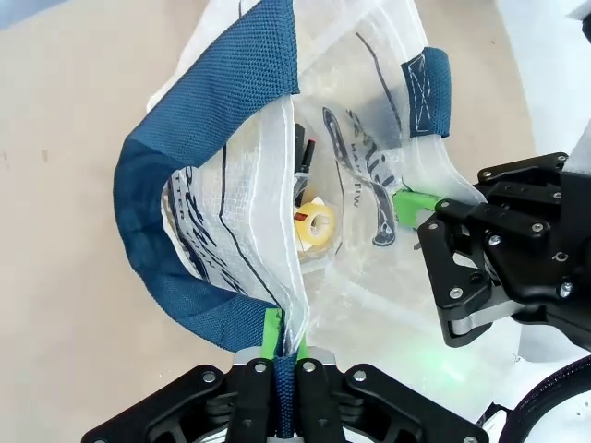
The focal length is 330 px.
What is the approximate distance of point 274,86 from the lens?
9.6cm

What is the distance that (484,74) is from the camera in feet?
1.672

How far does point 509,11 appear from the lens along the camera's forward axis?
525mm

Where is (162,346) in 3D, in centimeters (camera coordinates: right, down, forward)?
(-16.8, 13.0, 36.6)

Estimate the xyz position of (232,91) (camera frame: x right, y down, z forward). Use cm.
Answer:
(-2.3, -4.8, 10.0)

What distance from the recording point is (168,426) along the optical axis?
77 millimetres

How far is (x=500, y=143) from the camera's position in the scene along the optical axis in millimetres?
541

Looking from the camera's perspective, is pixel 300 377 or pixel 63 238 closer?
pixel 300 377

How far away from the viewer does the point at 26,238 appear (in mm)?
291

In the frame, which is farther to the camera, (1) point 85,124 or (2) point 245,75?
(1) point 85,124

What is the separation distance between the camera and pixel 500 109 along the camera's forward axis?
1.749 ft

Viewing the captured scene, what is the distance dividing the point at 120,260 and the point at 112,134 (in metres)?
0.143

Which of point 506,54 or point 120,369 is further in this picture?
point 506,54

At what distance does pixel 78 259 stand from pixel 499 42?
818 millimetres

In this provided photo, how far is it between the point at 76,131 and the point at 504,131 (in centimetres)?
69.7

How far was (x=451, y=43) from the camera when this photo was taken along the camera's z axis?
0.473 metres

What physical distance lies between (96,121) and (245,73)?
0.312 m
